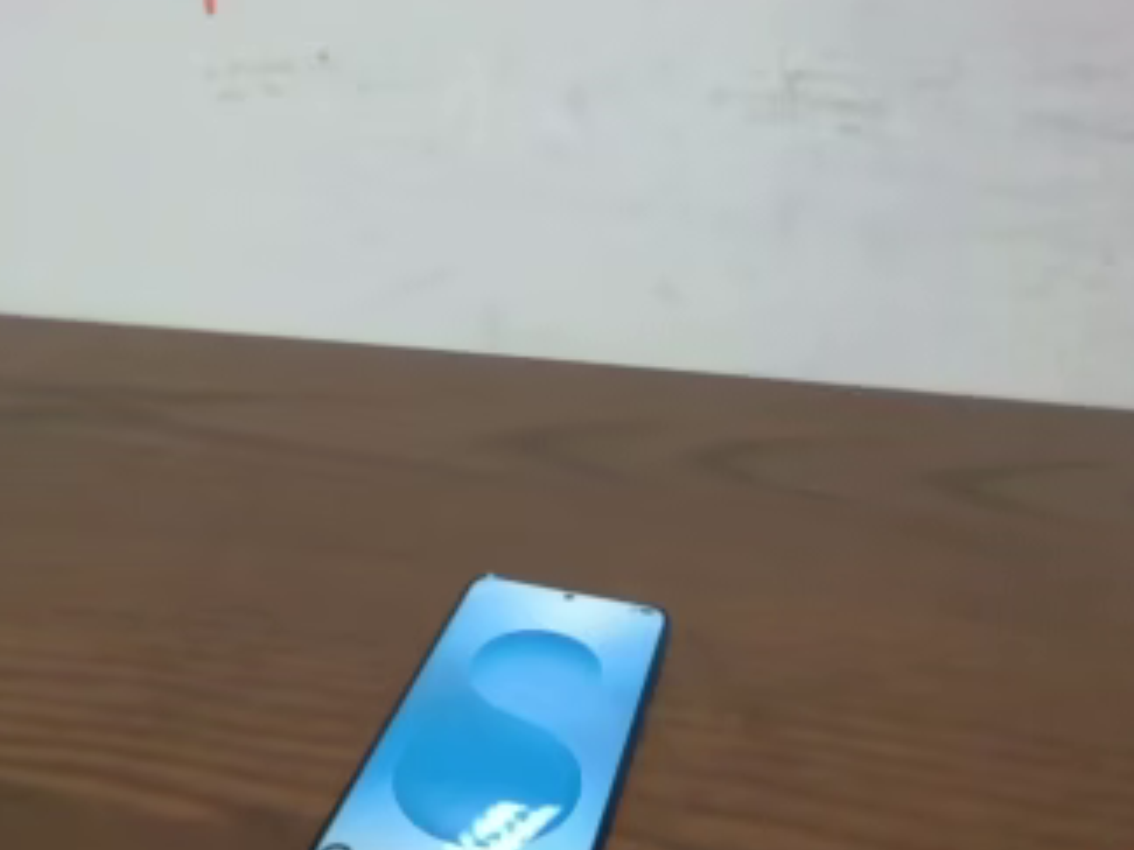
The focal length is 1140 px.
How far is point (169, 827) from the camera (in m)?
0.319
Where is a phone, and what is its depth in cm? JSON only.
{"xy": [460, 844], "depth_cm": 30.9}
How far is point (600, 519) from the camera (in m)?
0.475
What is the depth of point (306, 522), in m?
0.459
